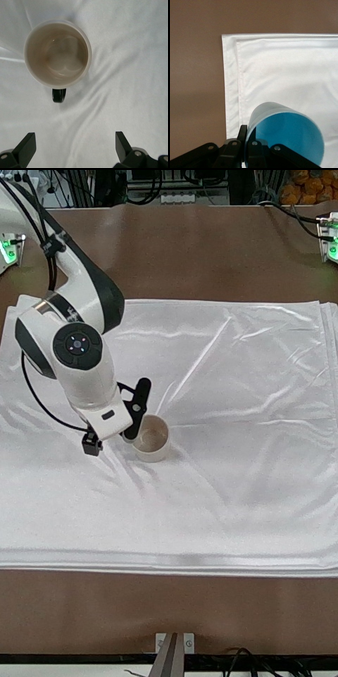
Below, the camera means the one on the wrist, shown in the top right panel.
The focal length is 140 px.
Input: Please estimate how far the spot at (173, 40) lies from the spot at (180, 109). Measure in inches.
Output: Around 8.2 in.
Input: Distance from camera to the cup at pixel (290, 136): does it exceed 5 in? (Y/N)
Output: Y.
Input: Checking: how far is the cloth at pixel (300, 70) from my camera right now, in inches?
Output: Around 17.2 in.
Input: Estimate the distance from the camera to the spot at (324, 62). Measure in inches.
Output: Around 17.4 in.
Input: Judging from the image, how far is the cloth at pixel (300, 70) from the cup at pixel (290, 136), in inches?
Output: Around 11.4 in.
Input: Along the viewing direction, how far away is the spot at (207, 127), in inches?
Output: Around 17.1 in.
